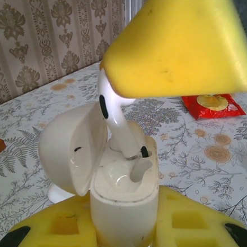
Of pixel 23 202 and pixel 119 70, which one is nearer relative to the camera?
pixel 119 70

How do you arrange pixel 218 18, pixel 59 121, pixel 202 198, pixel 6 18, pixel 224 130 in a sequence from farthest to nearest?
pixel 6 18 → pixel 224 130 → pixel 202 198 → pixel 59 121 → pixel 218 18

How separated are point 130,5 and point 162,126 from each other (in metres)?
0.52

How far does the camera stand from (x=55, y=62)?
60.1cm

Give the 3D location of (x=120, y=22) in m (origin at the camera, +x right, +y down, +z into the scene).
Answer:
(-0.011, -0.351, 0.752)

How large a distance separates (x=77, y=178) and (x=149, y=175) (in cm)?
2.2

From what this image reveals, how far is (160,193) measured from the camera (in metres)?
0.08

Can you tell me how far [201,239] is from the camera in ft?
0.18

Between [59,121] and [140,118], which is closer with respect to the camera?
[59,121]

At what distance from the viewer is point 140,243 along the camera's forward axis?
0.06 meters

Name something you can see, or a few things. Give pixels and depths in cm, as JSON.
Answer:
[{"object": "white charging case", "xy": [123, 209], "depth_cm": 5.6}]

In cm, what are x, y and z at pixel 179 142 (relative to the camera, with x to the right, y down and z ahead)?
(9.6, 3.3, 37.6)

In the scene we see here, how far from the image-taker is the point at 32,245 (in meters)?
0.06

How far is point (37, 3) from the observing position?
0.51 m

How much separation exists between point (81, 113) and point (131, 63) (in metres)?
0.03

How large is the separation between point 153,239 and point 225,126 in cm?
39.2

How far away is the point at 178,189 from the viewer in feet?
0.98

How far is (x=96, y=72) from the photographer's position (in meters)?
0.64
